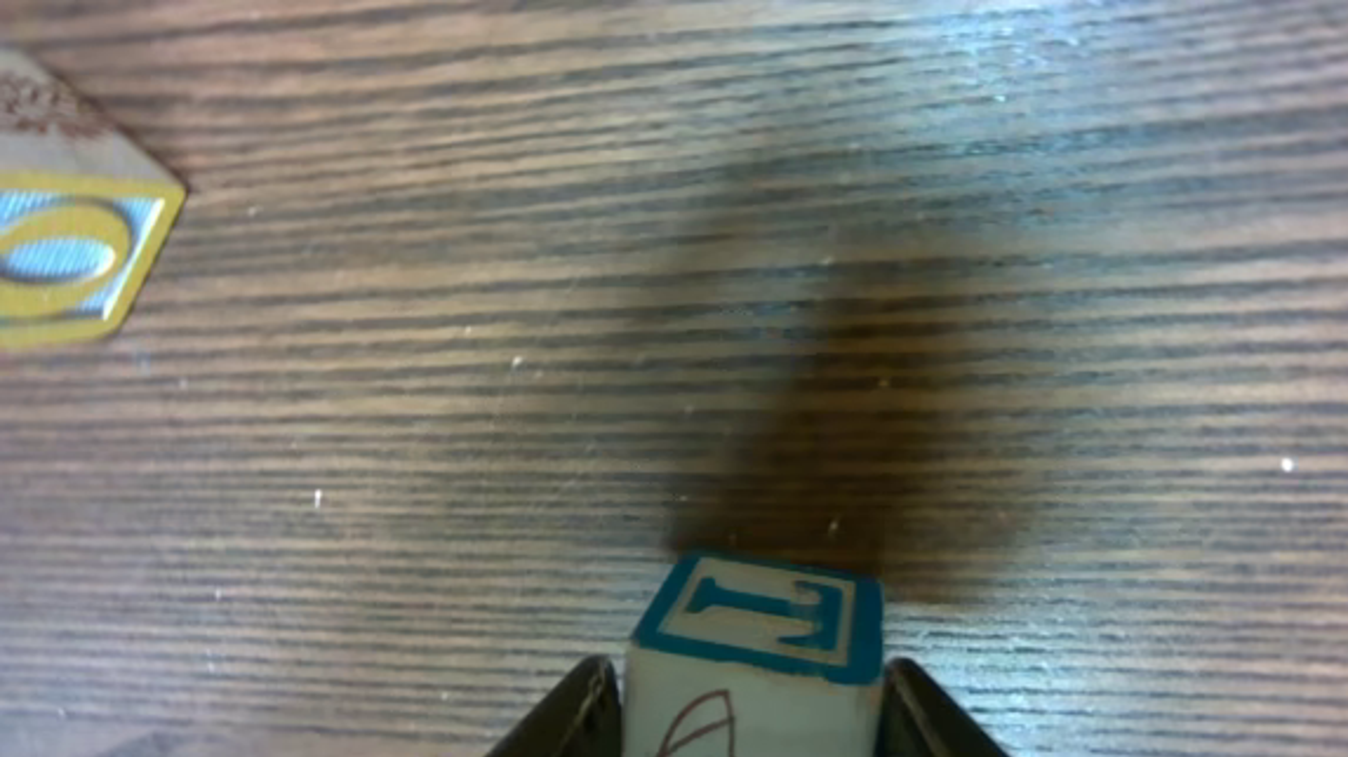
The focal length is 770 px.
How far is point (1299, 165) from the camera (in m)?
0.092
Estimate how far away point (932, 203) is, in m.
0.099
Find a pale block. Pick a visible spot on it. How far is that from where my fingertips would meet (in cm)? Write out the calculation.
Where the fingertips would meet: pixel (744, 700), depth: about 9.5 cm
Pale block: pixel (756, 654), depth: about 8.4 cm
Forward = object depth - fingertip depth = 8.4 - 9.5 = -1.1 cm
Right of the fingertips: about 0.1 cm
Down from the fingertips: about -0.9 cm
Total distance = sqrt(forward^2 + right^2 + down^2) = sqrt((-1.1)^2 + 0.1^2 + (-0.9)^2) = 1.4 cm
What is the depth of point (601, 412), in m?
0.113
